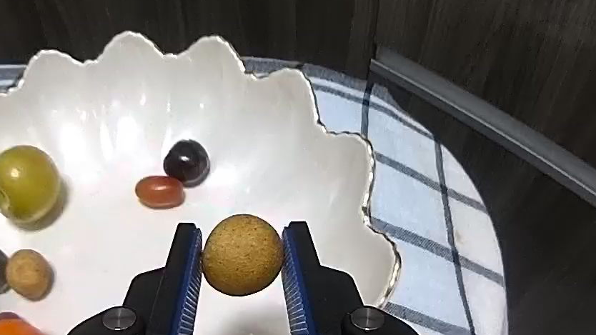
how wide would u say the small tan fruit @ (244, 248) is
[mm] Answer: 20 mm wide.
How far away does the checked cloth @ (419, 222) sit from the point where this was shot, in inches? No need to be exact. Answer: Around 10 in.
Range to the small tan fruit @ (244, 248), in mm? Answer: The camera is 106 mm from the small tan fruit @ (244, 248).
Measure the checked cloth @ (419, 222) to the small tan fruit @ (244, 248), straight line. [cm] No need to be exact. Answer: About 18 cm apart.
